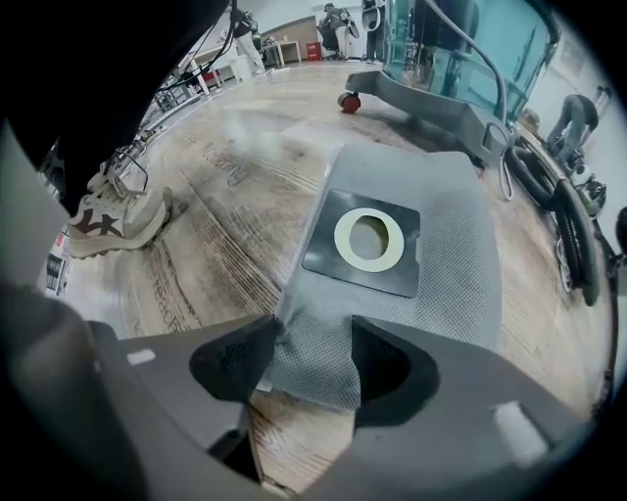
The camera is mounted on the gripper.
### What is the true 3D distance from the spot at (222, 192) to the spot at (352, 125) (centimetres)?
About 27.6 centimetres, straight-line.

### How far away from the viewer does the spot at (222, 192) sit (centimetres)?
It's roughly 20.2 centimetres from the lens.

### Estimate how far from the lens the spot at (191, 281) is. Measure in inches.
About 5.9 inches from the camera.

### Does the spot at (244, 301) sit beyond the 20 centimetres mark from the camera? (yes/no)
no

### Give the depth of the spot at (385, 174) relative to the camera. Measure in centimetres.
The camera is 17.3 centimetres from the spot at (385, 174).

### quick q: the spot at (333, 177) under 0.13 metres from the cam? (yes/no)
no

